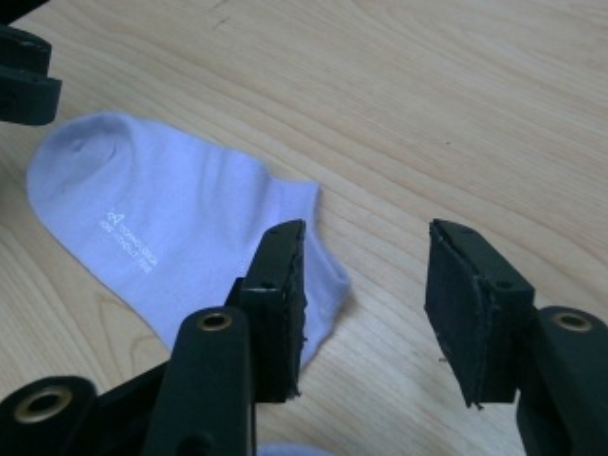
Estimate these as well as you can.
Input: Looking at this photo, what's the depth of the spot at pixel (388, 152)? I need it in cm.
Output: 19.2 cm.
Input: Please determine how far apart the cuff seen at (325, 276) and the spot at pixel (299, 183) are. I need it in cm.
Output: Close to 5.0 cm.
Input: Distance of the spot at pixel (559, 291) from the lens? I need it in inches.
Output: About 5.6 in.
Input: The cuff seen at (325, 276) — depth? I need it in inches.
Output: Its depth is about 6.1 in.
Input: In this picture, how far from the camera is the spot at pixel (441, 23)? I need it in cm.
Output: 23.6 cm or so.
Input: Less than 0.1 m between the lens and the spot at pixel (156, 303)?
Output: no
